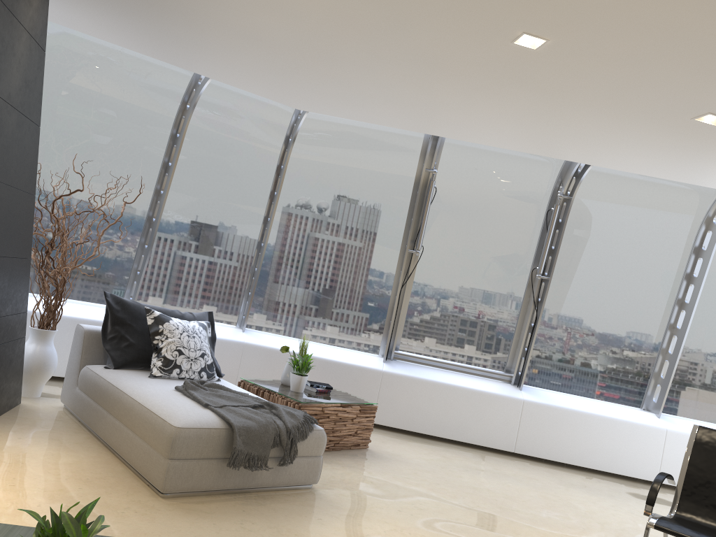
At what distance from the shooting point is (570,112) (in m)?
4.32

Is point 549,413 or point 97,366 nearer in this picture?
point 97,366

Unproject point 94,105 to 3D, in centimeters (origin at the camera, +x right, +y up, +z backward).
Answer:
(-248, 154, -584)

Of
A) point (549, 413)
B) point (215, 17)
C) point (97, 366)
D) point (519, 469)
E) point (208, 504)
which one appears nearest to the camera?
point (208, 504)

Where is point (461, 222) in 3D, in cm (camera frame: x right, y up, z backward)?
(114, 50, -681)

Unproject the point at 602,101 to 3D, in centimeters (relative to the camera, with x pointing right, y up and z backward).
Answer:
(158, 108, -402)

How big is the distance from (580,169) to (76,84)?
4.93m

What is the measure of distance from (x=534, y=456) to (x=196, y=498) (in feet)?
14.5

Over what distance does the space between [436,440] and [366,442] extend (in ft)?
4.24

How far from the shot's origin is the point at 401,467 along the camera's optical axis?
5296mm

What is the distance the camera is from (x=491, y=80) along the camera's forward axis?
404 cm

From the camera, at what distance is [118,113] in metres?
5.96

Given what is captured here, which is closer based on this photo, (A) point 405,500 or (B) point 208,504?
(B) point 208,504

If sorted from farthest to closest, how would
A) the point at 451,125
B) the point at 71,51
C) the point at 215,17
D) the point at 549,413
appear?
1. the point at 549,413
2. the point at 71,51
3. the point at 451,125
4. the point at 215,17

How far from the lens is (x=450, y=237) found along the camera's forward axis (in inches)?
270

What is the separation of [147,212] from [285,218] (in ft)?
4.82

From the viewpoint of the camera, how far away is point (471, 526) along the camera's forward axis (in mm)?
4147

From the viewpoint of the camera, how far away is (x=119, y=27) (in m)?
4.43

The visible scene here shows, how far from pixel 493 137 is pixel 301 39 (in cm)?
200

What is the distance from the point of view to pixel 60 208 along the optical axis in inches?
237

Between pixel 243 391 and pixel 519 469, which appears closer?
pixel 243 391

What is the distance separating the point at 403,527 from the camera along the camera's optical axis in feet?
12.7

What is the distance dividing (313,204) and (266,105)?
119cm
